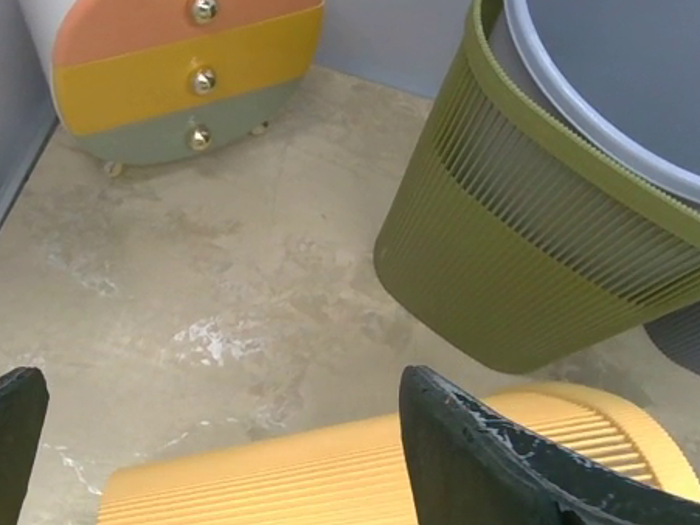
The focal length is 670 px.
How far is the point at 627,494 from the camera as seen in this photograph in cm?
8.5

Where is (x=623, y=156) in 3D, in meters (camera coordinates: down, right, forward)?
(-0.054, 0.137, 0.362)

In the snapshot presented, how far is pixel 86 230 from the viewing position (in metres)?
0.594

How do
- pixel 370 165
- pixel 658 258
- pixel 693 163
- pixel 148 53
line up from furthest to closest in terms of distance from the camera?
1. pixel 370 165
2. pixel 693 163
3. pixel 148 53
4. pixel 658 258

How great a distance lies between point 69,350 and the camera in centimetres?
54.3

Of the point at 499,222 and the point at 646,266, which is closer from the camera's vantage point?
the point at 646,266

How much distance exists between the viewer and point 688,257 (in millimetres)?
396

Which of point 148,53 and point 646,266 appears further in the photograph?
point 148,53

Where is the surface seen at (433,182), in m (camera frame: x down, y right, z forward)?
(-0.057, 0.058, 0.490)

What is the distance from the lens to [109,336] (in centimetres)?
55.7

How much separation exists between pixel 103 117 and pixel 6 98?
139 millimetres

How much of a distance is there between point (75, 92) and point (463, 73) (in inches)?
11.16

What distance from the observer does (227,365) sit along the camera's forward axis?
1.876 feet

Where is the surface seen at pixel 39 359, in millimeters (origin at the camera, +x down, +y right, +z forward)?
(82, -262, 534)

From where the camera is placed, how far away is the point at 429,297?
23.44 inches

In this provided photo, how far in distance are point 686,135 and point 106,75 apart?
1.460ft

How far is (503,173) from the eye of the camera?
42.8 centimetres

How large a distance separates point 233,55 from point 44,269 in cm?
25.2

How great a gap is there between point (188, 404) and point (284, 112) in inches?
12.85

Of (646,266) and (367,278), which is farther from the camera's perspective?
(367,278)

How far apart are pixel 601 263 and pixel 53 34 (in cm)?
39.4

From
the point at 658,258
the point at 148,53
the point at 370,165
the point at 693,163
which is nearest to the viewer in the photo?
the point at 658,258

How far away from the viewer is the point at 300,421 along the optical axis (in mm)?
567
